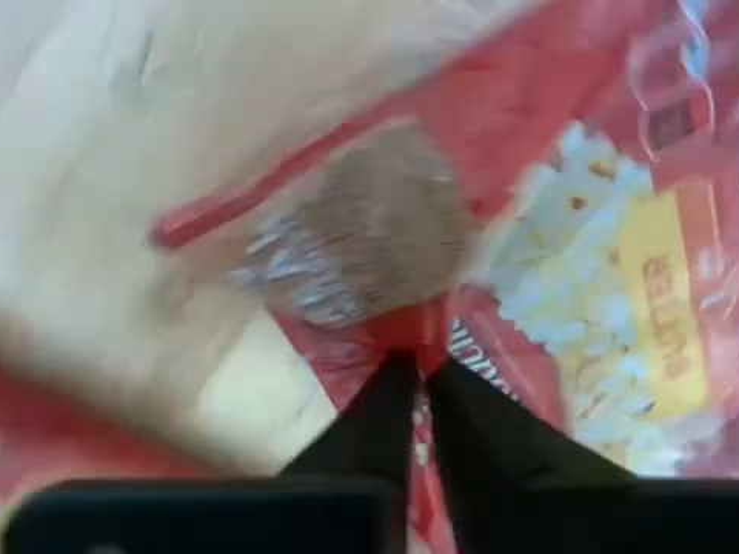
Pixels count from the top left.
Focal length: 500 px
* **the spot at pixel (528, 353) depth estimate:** 12 centimeters.
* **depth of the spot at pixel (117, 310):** 10 centimeters.
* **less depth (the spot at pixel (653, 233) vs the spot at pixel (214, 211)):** The spot at pixel (214, 211).
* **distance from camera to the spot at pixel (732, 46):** 10 centimeters.
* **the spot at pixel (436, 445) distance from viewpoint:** 10 centimeters.
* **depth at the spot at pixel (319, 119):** 9 centimeters.
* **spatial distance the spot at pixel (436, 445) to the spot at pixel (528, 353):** 4 centimeters.
